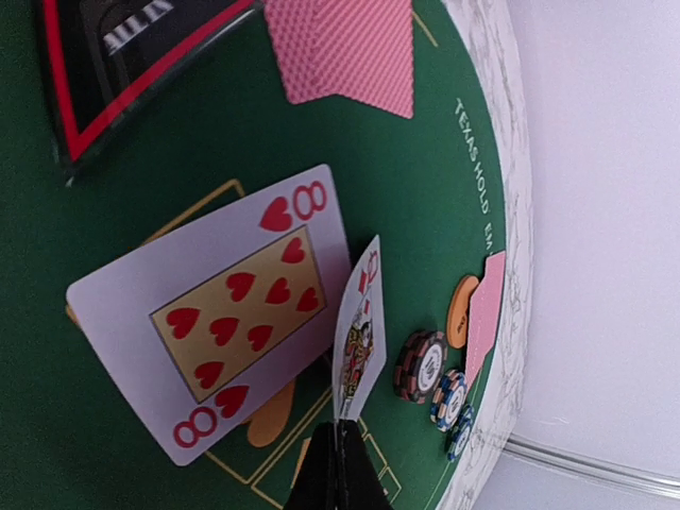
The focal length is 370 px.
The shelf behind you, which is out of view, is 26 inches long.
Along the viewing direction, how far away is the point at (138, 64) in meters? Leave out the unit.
0.062
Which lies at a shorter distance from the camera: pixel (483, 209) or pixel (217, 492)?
pixel (217, 492)
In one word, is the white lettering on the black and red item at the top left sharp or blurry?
Blurry
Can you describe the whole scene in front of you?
A green surface holds playing cards, some face up and some showing pink backs, along with small stacks of striped discs and a few orange pieces. A black item with a red border sits at the top left, and your dark gripper is at the bottom near an upright card. A marbled white surface and a pale wall can be seen to the right.
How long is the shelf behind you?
The shelf behind me is 26 inches long.
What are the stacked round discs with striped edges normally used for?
Placing bets in games
